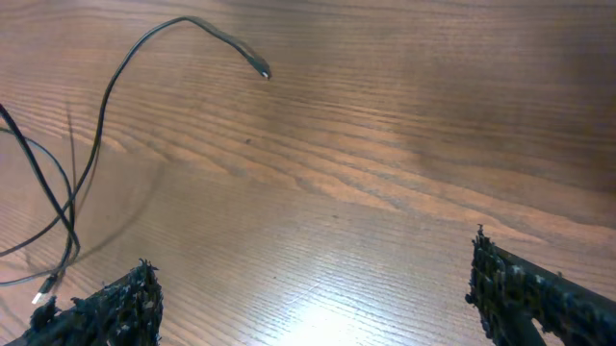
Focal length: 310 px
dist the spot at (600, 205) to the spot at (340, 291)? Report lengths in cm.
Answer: 21 centimeters
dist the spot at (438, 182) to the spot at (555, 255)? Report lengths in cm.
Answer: 10 centimeters
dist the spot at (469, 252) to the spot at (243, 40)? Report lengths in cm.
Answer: 32 centimeters
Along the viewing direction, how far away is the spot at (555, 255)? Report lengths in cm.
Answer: 23 centimeters
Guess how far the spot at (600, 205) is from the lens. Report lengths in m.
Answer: 0.22 meters
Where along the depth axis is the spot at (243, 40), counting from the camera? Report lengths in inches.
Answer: 15 inches
